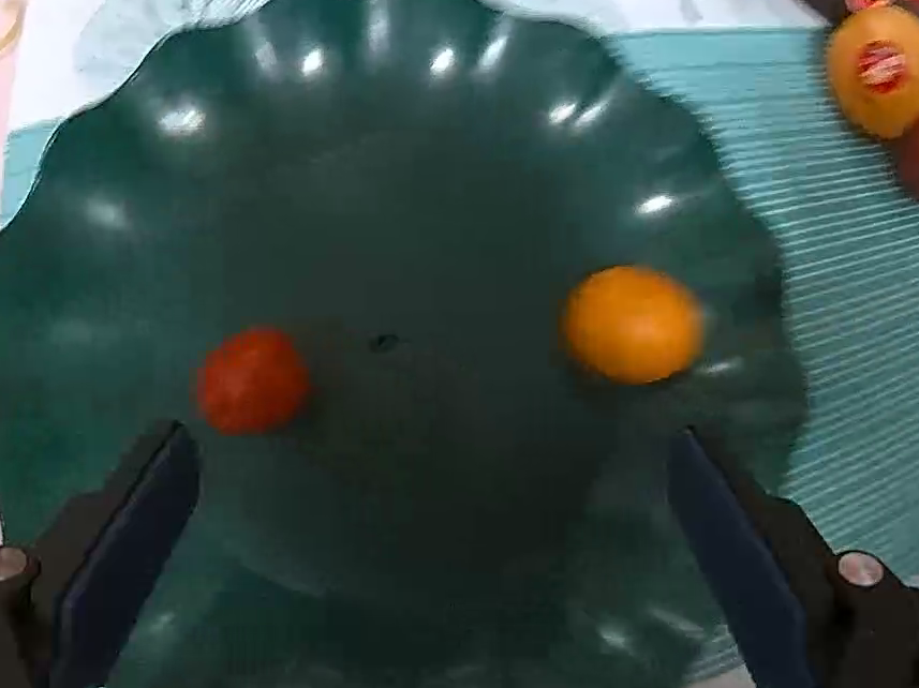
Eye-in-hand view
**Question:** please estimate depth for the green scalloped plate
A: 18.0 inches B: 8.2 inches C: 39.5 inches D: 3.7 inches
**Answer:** B

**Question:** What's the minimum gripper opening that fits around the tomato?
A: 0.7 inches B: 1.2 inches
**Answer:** B

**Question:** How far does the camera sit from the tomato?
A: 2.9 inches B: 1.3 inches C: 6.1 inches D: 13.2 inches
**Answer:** C

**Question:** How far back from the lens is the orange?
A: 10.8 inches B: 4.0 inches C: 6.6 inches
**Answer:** C

